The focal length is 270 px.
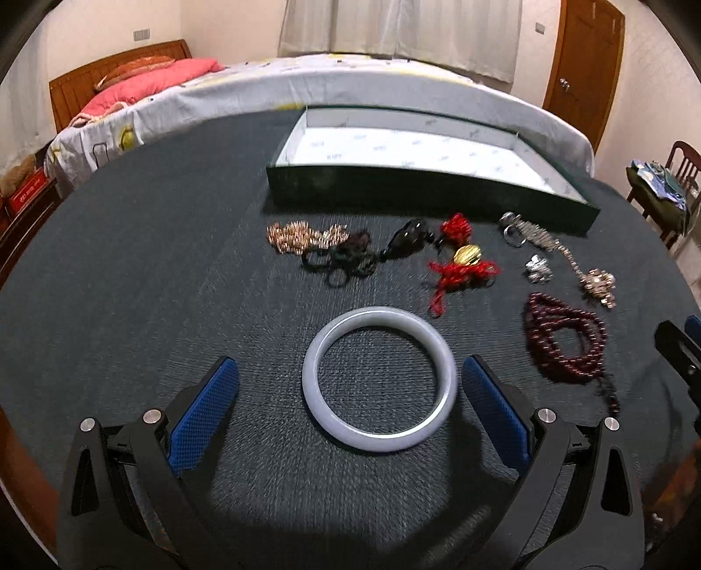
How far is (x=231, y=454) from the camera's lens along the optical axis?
0.089 metres

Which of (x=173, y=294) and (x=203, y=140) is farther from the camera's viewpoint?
(x=203, y=140)

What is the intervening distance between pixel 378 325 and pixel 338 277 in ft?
0.125

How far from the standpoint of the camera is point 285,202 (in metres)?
0.197

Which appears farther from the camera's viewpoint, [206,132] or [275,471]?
[206,132]

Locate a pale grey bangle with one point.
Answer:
[379, 379]

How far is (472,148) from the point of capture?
0.314 metres

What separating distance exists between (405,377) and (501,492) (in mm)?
75

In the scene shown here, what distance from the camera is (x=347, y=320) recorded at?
131mm

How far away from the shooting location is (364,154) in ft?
0.877

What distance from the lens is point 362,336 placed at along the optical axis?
131 mm

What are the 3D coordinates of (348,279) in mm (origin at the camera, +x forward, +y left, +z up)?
(155, 2, 2)

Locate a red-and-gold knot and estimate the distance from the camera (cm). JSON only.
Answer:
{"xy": [465, 263], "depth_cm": 15.9}

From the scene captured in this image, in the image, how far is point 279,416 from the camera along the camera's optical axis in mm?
103

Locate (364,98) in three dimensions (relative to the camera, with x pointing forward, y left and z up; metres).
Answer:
(0.494, -0.030, 0.406)

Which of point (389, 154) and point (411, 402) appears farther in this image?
point (389, 154)

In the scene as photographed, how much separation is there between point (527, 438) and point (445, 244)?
0.465 ft

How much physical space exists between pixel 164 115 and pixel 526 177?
2.752 feet

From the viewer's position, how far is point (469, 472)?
3.41 inches

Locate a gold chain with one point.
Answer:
[302,237]

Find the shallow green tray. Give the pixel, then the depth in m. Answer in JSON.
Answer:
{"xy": [430, 193], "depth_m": 0.189}
